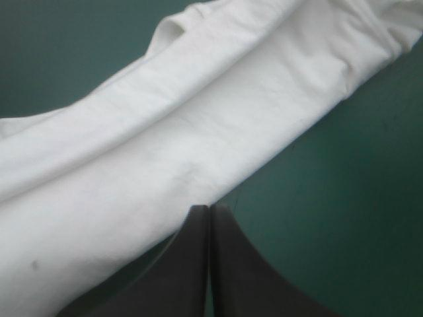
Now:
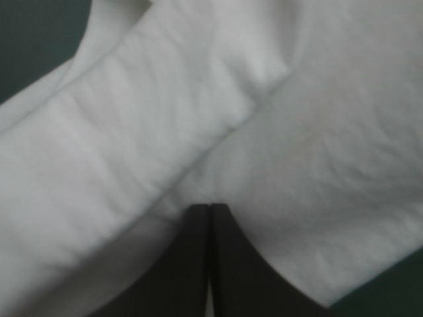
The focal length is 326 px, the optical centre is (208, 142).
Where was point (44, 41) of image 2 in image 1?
[130, 49]
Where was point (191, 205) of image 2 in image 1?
moved
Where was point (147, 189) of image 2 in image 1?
[174, 100]
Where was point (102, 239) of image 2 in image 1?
[156, 120]
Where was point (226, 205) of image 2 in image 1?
moved
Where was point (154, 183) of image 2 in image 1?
[178, 97]
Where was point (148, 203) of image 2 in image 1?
[175, 106]
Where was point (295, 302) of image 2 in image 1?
on the gripper
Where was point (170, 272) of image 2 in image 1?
on the gripper
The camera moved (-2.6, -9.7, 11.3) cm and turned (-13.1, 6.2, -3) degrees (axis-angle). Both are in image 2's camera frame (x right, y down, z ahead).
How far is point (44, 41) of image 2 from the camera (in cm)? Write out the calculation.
Same point in image 1: (130, 49)
Lens distortion: small
Corrected for the turn = (130, 49) rotated by (13.1, -6.2, 3) degrees = (89, -50)
Parallax in y = -50 - 41 = -91 px
Pixels from centre = -50 - 142 = -192 px
Depth = (focal length * move down - pixels from centre * move ahead) / parallax = (326 * (-9.7) - (-192) * 11.3) / (-91) = (-3162.2 - (-2169.6)) / (-91) = -992.6 / (-91) = 10.9 cm
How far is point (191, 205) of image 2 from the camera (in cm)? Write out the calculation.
Same point in image 1: it moved, so can't triangulate
Estimated depth: about 11.6 cm
